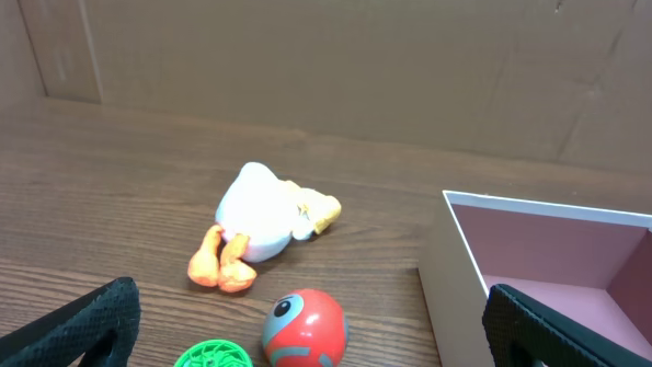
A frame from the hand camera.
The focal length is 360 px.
If the red ball were moved to exactly where the plush duck is, would it look bigger in the photo?
Options: no | yes
-> no
Viewed upside down, would the plush duck look higher in the photo than the red ball?
Options: yes | no
-> no
If your eyes travel up the frame, which of the red ball or the plush duck is the final one they meet?
Options: the plush duck | the red ball
-> the plush duck
